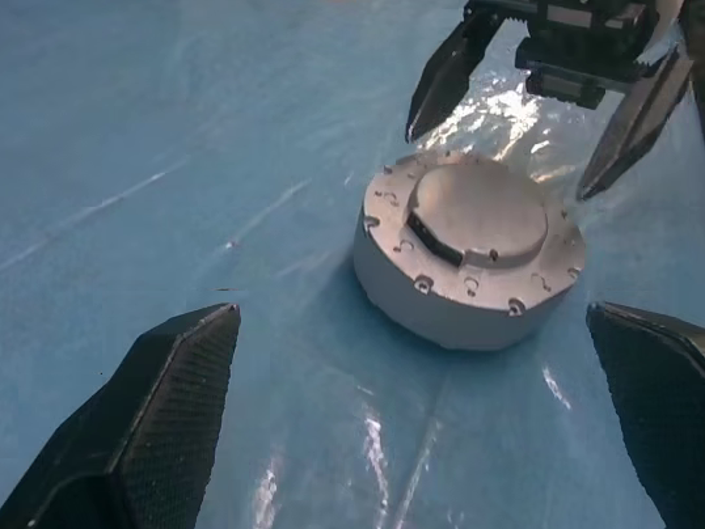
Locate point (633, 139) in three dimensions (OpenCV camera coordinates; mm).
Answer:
(107, -48, 193)

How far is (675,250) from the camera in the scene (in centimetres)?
30.0

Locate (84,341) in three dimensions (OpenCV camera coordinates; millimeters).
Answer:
(-98, 28, 186)

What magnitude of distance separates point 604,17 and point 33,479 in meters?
0.239

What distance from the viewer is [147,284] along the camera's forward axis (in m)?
0.209

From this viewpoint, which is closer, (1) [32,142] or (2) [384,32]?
(1) [32,142]

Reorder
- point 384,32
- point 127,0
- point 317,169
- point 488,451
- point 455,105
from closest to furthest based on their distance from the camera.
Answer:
point 488,451 < point 455,105 < point 317,169 < point 127,0 < point 384,32

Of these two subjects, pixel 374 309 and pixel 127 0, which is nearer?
pixel 374 309

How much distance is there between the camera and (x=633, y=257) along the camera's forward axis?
0.285 metres

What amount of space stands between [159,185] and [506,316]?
17.6cm

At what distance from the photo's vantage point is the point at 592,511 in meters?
0.174

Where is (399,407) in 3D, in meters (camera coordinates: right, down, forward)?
(0.018, 0.054, 0.190)

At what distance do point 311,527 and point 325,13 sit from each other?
0.431m

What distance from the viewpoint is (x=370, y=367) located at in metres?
0.200

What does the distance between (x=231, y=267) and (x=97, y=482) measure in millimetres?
171

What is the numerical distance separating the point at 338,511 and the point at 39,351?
118 millimetres

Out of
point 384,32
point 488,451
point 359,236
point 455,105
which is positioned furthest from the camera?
point 384,32

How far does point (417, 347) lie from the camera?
0.211 metres

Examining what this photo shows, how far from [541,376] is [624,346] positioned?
0.444 ft

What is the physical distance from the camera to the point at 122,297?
0.664 ft

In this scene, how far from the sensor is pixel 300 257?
0.237 m

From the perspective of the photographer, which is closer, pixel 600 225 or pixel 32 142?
pixel 32 142

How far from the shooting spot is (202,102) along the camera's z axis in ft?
1.033
